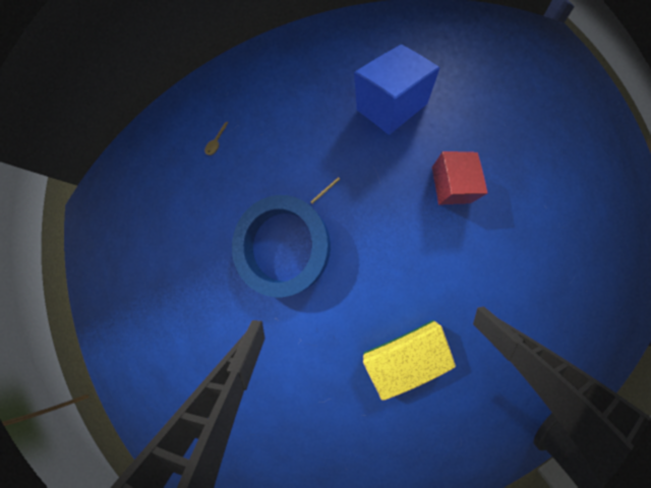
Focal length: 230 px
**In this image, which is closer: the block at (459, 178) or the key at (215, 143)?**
the block

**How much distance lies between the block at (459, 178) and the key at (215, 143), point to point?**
approximately 12.2 inches

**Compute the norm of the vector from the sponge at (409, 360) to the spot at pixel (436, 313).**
approximately 2.3 inches

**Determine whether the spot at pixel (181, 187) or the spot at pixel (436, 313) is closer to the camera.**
the spot at pixel (436, 313)

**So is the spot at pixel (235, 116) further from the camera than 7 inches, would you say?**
yes

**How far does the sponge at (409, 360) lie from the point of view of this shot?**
approximately 7.8 inches

